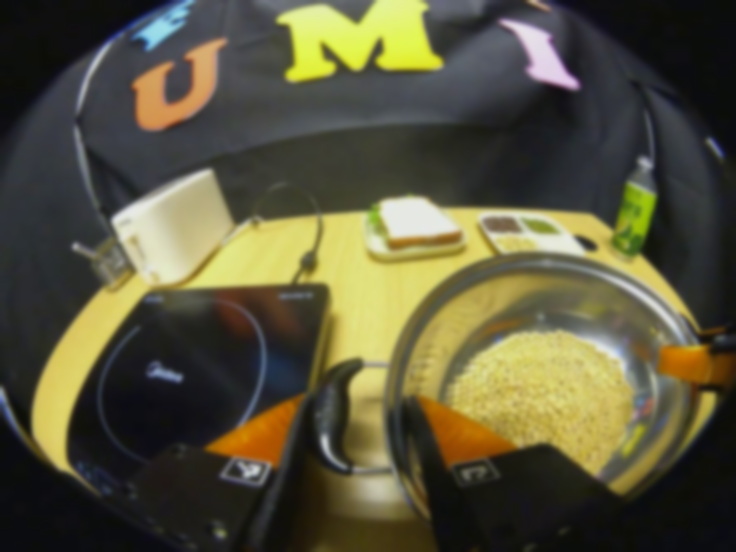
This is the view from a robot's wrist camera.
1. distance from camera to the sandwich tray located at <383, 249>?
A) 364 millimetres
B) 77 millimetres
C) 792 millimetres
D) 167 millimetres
A
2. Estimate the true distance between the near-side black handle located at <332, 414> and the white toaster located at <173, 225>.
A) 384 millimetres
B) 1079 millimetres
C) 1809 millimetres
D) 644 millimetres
A
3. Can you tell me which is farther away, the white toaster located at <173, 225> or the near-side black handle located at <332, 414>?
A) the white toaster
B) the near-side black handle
A
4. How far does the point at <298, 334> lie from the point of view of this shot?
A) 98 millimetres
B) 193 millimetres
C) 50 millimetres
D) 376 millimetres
B
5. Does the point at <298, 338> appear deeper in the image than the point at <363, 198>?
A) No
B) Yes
A
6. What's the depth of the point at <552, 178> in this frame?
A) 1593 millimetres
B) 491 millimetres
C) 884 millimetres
B
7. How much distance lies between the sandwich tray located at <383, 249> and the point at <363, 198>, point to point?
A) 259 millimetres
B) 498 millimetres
A
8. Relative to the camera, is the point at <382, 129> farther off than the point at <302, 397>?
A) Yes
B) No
A
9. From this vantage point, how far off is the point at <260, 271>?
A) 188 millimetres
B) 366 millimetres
B
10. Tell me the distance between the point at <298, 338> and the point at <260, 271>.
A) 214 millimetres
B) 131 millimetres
A
